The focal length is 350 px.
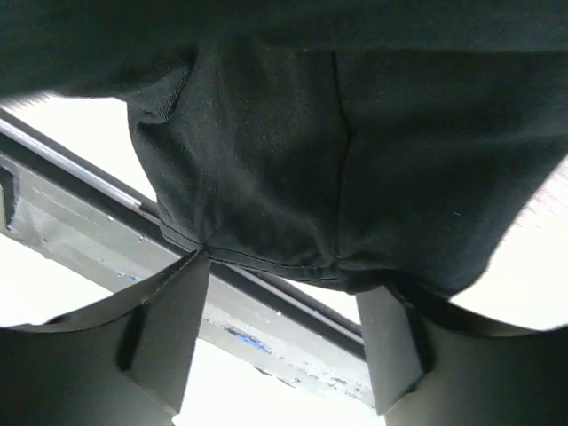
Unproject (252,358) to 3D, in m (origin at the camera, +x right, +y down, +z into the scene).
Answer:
(-0.030, 0.132, 0.315)

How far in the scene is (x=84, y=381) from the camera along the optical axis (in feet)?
0.197

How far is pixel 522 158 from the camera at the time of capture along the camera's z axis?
0.312ft

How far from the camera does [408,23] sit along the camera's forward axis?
8.1cm

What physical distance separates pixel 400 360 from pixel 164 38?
0.366 ft

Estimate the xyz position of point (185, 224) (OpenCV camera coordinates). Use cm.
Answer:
(-4.2, 0.5, 14.6)

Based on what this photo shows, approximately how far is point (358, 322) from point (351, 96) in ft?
0.555

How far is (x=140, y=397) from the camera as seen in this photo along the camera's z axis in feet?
0.262

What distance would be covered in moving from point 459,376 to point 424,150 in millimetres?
61

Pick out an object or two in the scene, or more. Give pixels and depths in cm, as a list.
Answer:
- black t-shirt (293, 151): 11.5 cm
- metal rail (266, 328): 26.7 cm

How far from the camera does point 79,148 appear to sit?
0.585ft

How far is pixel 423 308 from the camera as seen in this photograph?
81 millimetres

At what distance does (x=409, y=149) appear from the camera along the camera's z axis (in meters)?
0.100

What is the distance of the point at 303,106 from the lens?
106mm

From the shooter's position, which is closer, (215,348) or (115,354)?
(115,354)

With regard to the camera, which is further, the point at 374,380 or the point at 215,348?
the point at 215,348

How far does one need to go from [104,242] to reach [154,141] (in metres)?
0.137

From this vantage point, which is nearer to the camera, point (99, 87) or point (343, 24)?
point (343, 24)
